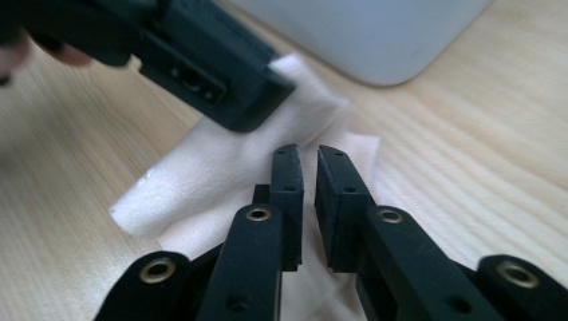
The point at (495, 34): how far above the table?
0 cm

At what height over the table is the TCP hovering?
2 cm

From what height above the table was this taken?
12 cm

